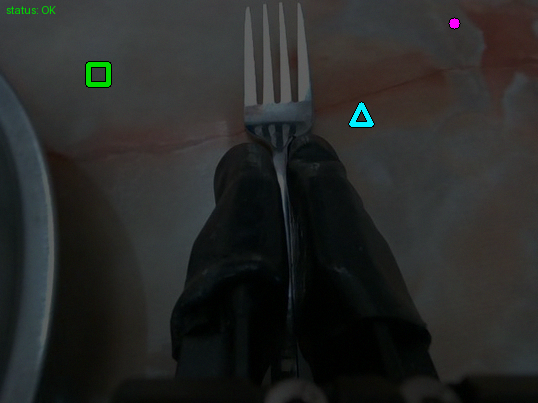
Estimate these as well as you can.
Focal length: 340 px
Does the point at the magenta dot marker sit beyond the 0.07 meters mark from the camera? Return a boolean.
True
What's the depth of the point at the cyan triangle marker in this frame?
About 0.118 meters
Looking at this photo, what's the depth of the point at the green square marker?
About 0.119 meters
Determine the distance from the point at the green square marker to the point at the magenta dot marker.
About 0.143 meters
